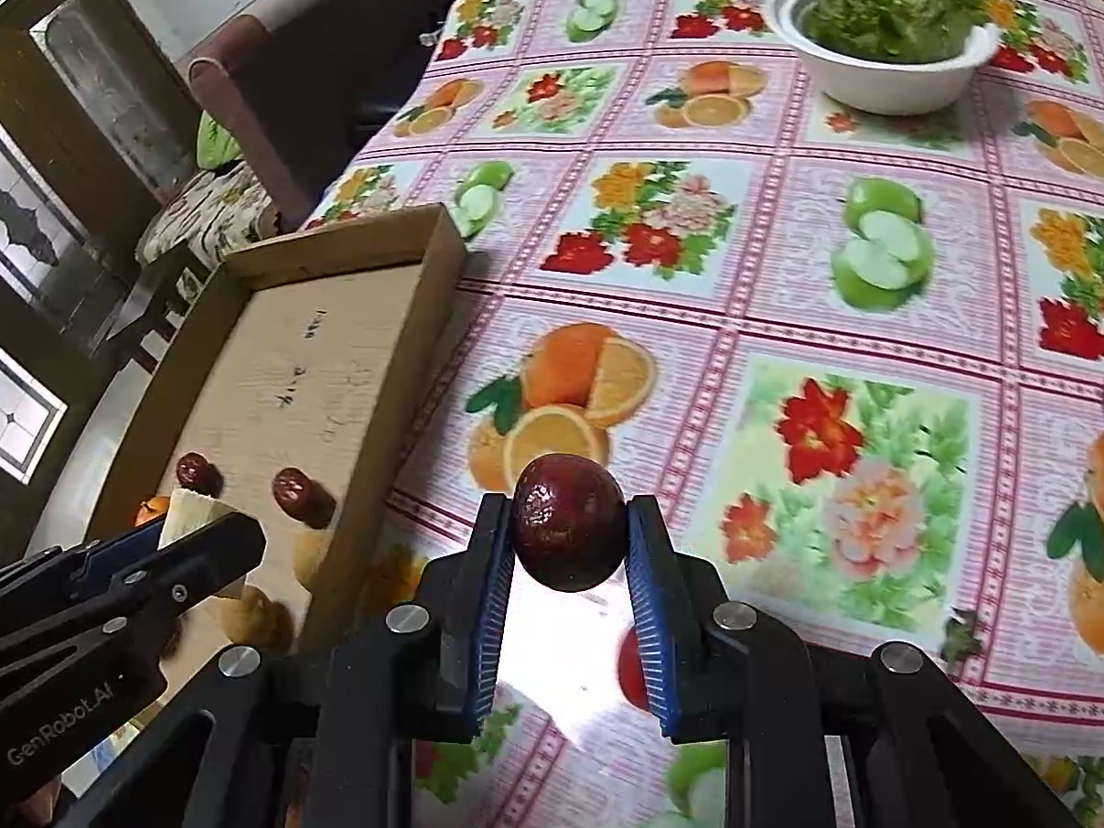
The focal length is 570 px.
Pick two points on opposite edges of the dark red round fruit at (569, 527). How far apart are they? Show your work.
True size ~ 2.8 cm
Opposite edges: (569, 455), (569, 591)
Apparent size = 591 - 455 = 136 px
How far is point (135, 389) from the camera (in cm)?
215.8
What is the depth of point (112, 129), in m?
2.093
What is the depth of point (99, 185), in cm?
208.1
